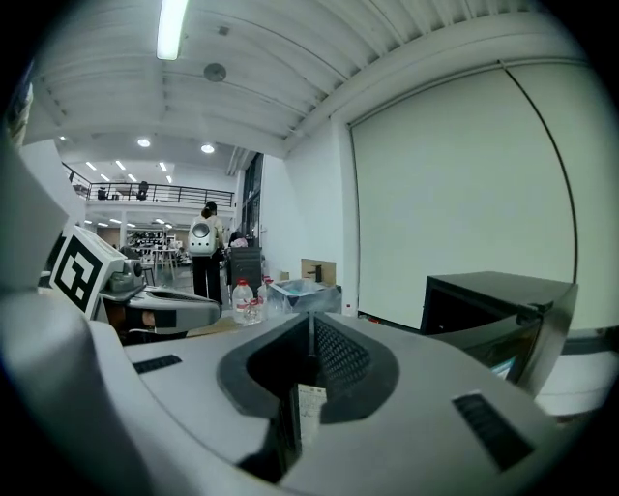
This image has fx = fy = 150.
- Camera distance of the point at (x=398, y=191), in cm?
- The z-distance from the camera to the point at (x=398, y=191) is 109.1 centimeters.
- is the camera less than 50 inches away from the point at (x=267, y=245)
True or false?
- false
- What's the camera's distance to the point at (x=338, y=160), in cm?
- The range from the camera to the point at (x=338, y=160) is 135.4 centimeters.
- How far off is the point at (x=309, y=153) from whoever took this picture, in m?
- The point at (x=309, y=153) has a depth from the camera of 1.760 meters.
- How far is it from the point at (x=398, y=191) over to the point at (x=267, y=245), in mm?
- The straight-line distance between the point at (x=398, y=191) and the point at (x=267, y=245) is 2453 millimeters.
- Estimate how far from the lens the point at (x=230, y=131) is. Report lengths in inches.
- The point at (x=230, y=131) lies at roughly 67.8 inches from the camera.
